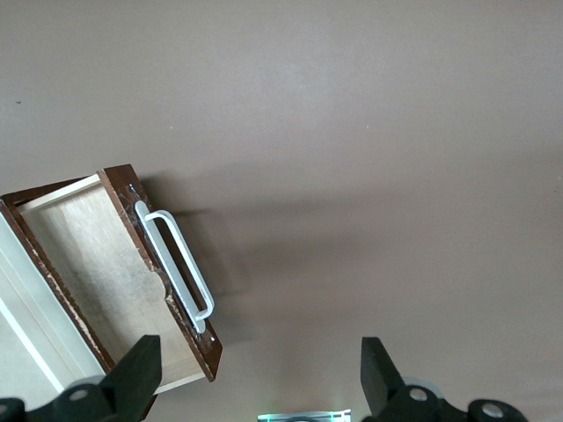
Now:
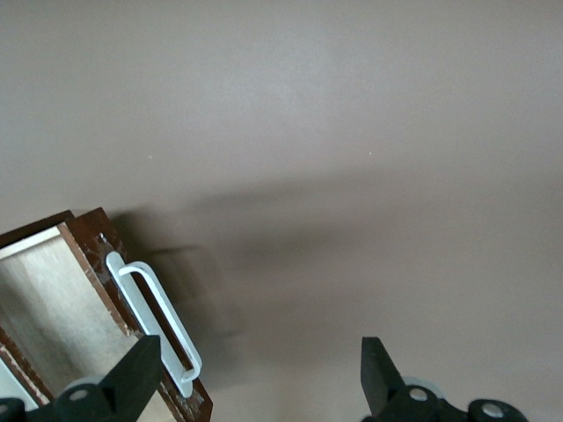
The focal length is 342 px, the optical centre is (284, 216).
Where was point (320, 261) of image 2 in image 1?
[321, 225]
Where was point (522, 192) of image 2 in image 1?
[506, 164]
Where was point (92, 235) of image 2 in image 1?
[124, 184]
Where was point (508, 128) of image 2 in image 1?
[493, 105]
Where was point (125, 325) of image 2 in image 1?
[150, 261]
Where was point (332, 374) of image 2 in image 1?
[331, 333]
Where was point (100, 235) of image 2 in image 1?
[130, 185]
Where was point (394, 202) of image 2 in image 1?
[389, 172]
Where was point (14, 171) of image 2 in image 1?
[53, 139]
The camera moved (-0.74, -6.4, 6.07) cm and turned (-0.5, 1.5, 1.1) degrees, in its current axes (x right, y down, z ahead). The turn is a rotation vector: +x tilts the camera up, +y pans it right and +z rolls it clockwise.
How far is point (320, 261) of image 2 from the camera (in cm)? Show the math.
In image 1: (321, 225)
Lens distortion: small
Without the rotation = (321, 225) rotated by (0.5, -1.5, -1.1) degrees = (312, 221)
Disparity in y = 221 - 261 = -40 px
Pixels from centre = 221 - 216 = 5 px
Depth = (focal length * move down - pixels from centre * move ahead) / disparity = (342 * (-6.4) - 5 * 6.07) / (-40) = (-2188.8 - 30.35) / (-40) = -2219.15 / (-40) = 55.5 cm
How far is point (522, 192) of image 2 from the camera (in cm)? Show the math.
In image 1: (506, 164)
Lens distortion: small
Without the rotation = (506, 164) rotated by (0.5, -1.5, -1.1) degrees = (493, 158)
Disparity in y = 158 - 192 = -34 px
Pixels from centre = 158 - 216 = -58 px
Depth = (focal length * move down - pixels from centre * move ahead) / disparity = (342 * (-6.4) - (-58) * 6.07) / (-34) = (-2188.8 - (-352.06)) / (-34) = -1836.74 / (-34) = 54.0 cm
